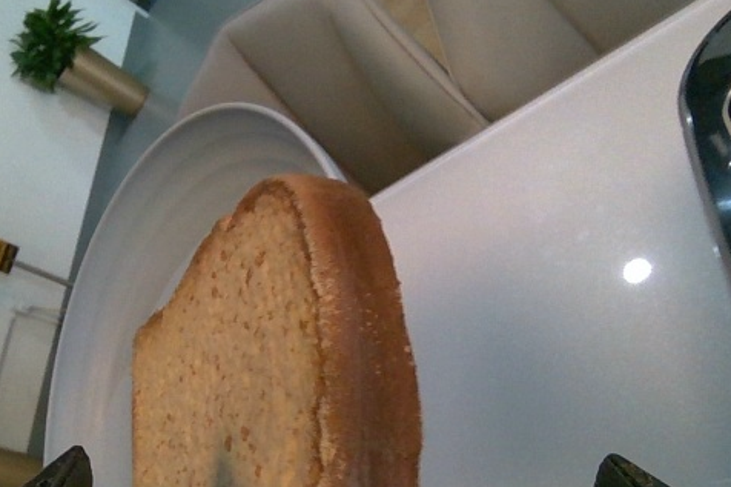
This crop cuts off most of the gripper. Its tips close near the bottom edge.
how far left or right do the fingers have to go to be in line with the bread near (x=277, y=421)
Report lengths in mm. Left 11 millimeters
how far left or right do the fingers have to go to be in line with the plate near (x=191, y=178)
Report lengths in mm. Left 47 millimeters
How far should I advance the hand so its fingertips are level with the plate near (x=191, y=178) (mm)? 154 millimeters
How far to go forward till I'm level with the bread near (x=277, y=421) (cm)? 1.2 centimeters
